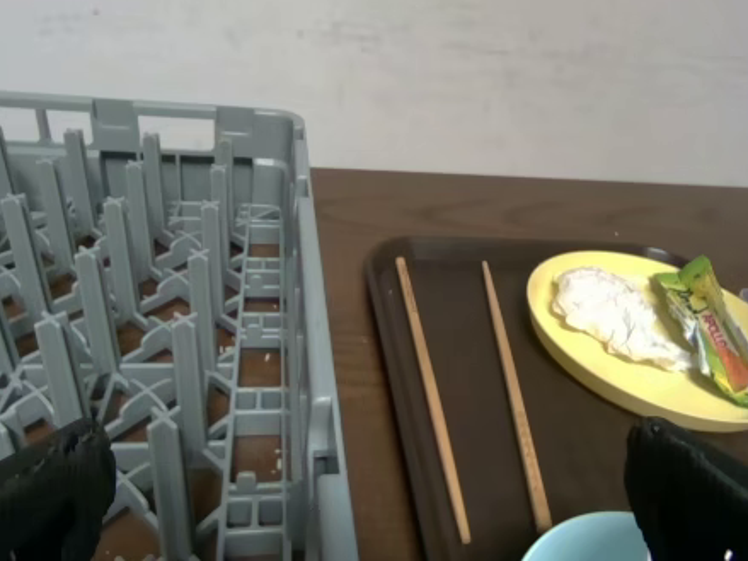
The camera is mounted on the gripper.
Give the up/down error between the gripper's forward axis and the light blue bowl at (605,534), measured in the wrist camera view. 12.2 centimetres down
What depth would a depth sensor at the camera report for the light blue bowl at (605,534)? 21.7 centimetres
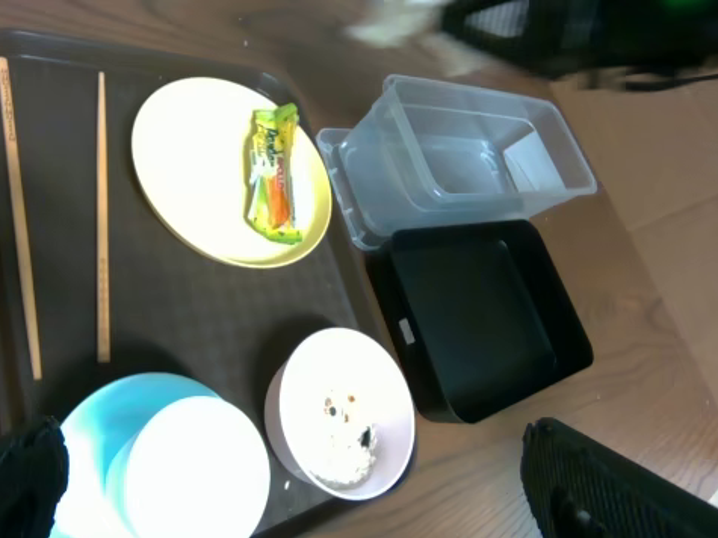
Give the up/down error between the gripper's forward axis and the yellow plate at (194,120), measured in the wrist camera view. 0.3 centimetres up
What depth would a depth sensor at the camera report for the white bowl at (339,361)? 40.9 centimetres
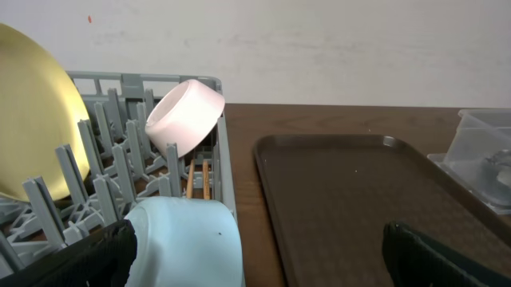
What depth would a depth sensor at the camera report for the yellow plate at (43,110)? 30.2 centimetres
